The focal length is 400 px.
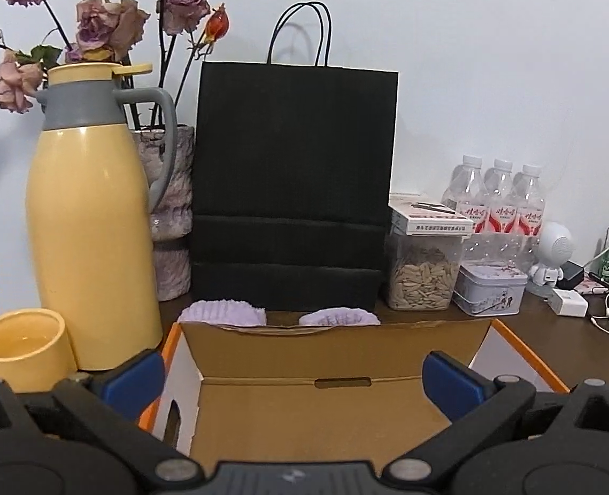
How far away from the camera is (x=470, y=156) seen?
58.3cm

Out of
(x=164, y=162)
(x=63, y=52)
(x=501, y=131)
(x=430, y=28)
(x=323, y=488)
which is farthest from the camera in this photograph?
(x=501, y=131)

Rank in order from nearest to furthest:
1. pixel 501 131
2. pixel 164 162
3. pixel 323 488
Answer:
pixel 323 488 < pixel 164 162 < pixel 501 131

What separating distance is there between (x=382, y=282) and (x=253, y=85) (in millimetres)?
333

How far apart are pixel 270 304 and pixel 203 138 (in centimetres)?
23.9

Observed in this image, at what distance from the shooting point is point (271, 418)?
0.33m

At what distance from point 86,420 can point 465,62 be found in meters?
0.67

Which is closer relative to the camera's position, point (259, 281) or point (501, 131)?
point (259, 281)

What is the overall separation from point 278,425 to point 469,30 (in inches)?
24.89

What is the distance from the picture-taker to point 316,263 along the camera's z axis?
0.53 metres

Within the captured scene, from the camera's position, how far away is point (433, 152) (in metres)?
0.61

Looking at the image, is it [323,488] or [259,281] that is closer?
[323,488]

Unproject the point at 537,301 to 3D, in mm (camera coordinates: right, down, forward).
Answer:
(408, 92, 607)

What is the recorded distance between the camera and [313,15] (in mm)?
528

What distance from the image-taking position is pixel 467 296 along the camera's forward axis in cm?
55.3

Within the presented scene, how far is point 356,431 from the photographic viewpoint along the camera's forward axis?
32.3cm

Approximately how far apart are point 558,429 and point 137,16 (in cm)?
46.5

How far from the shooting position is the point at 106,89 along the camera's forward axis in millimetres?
325

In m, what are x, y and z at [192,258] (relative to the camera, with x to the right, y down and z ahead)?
(-0.150, 0.014, 0.520)

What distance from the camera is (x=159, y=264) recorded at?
0.52 metres

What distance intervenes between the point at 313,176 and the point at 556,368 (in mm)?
401

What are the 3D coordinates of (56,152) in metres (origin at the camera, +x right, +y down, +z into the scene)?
(-0.230, -0.090, 0.311)

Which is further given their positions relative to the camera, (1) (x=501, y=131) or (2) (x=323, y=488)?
(1) (x=501, y=131)
